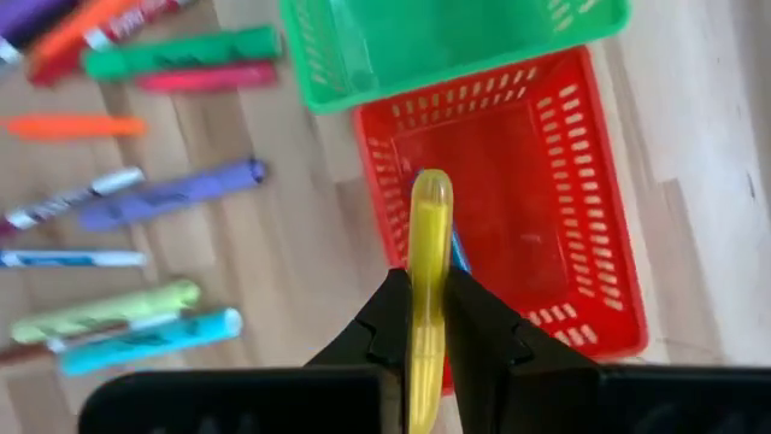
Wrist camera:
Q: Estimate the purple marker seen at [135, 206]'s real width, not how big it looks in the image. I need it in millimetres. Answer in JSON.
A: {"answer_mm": 18}
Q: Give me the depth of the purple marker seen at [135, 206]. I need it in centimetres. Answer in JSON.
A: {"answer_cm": 24.2}
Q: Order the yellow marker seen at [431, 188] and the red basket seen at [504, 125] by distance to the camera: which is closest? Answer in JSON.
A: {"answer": "yellow marker"}
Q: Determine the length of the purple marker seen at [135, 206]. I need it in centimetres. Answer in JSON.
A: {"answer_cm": 12.3}
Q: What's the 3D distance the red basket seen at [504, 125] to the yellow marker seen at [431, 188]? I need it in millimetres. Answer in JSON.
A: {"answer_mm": 157}
